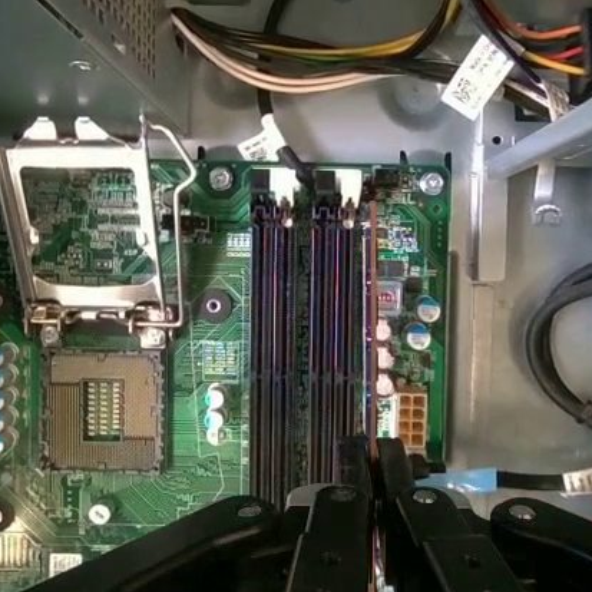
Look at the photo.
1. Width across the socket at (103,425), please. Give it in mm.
About 41 mm.
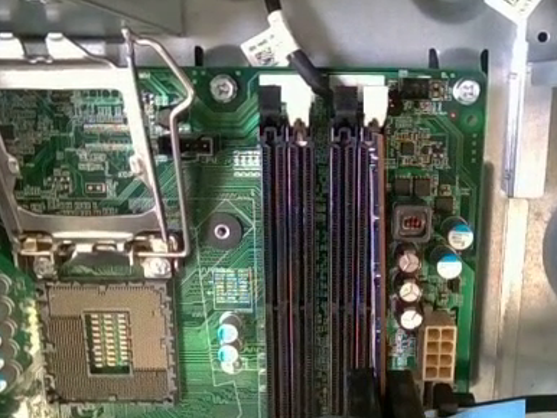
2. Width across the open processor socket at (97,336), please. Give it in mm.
About 40 mm.
